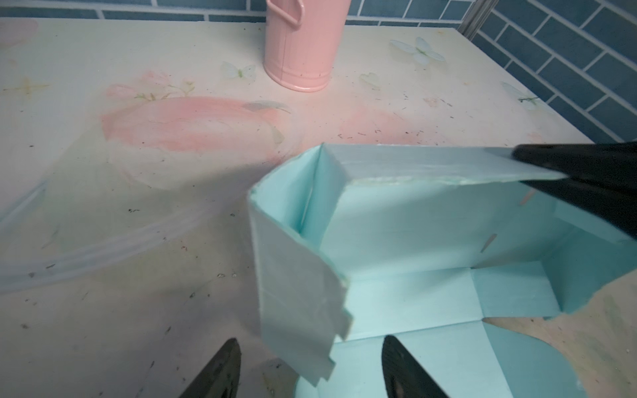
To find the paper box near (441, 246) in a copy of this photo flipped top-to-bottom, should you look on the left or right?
Right.

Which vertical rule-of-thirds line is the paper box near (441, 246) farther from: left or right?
Left.

